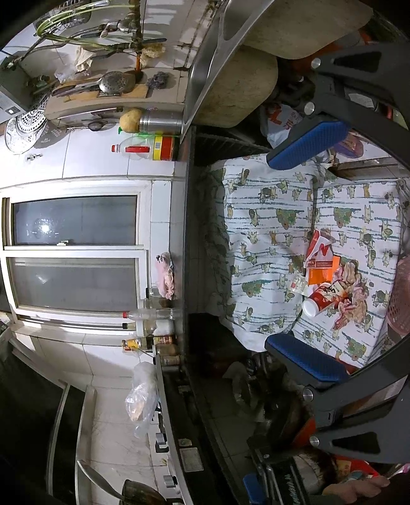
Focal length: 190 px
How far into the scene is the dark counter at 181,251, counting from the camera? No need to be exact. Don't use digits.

fifty-six centimetres

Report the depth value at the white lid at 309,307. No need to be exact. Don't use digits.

fifty-two centimetres

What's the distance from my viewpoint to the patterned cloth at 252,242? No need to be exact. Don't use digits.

fifty-eight centimetres

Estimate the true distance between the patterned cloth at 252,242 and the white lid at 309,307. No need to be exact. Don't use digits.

twenty-seven centimetres

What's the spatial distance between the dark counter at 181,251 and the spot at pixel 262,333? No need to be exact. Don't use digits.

forty-two centimetres

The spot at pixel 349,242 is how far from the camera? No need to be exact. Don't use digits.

forty-eight centimetres

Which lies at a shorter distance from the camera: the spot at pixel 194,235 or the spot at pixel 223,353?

the spot at pixel 223,353

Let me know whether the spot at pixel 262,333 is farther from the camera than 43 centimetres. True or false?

true

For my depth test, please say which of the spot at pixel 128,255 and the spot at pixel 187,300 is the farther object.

the spot at pixel 128,255

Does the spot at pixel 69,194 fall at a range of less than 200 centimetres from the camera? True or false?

true

